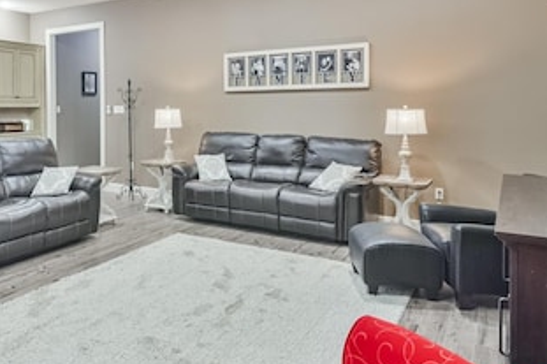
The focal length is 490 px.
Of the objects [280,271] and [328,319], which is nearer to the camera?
[328,319]

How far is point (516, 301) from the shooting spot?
199 cm

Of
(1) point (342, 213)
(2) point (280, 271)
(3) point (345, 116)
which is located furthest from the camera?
(3) point (345, 116)

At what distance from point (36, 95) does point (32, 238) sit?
4048 millimetres

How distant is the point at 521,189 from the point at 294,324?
1.45 meters

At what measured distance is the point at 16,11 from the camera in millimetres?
6880

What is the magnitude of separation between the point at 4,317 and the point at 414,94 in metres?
4.31

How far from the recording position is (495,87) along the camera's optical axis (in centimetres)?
505

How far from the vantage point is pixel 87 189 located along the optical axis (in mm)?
4456

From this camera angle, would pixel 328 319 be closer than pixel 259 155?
Yes

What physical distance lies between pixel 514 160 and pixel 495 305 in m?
2.01

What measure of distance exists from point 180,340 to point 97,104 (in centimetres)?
650

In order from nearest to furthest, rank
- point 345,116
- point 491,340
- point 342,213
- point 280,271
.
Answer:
point 491,340
point 280,271
point 342,213
point 345,116

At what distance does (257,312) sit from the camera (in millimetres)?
3206

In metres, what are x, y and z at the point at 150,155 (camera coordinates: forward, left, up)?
(6.71, 1.76, 0.38)

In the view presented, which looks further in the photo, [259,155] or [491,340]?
[259,155]

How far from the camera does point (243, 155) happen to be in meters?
5.76

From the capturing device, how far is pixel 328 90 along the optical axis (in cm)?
567

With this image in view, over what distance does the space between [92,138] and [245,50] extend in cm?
384

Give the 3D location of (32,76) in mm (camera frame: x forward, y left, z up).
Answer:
(6913, 3782, 1641)

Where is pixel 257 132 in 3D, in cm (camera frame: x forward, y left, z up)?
(611, 24, 63)

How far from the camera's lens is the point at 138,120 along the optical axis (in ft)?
22.1

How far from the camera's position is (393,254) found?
3.50 m
